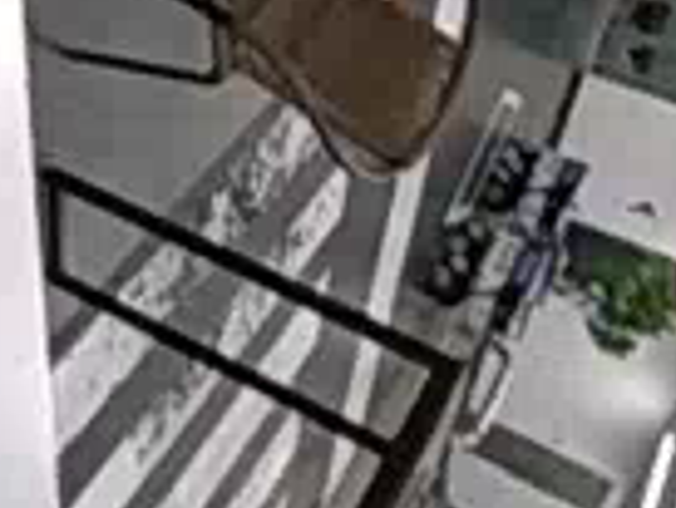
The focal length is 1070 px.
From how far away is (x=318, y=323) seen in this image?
5314 millimetres

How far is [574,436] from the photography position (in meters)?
10.20

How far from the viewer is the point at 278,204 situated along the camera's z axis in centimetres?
395.9

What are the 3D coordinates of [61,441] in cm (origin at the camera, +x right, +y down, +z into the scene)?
(-77.2, 51.8, 296.5)

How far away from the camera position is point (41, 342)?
0.79m

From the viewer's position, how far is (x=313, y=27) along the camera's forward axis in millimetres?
1987

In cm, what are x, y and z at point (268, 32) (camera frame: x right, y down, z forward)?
(-13.1, -41.4, 195.9)

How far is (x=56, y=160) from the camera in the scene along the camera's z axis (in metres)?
2.29

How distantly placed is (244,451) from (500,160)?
198.47 inches

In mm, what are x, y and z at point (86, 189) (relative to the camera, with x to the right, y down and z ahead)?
(-537, -135, 2222)

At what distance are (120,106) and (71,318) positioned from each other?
58.8 cm

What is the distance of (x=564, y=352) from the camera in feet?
33.12

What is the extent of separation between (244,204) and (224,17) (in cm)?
204.1

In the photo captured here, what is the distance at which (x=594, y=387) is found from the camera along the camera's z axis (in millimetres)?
10103

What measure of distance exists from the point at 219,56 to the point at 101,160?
0.82 m

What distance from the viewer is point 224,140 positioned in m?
3.19
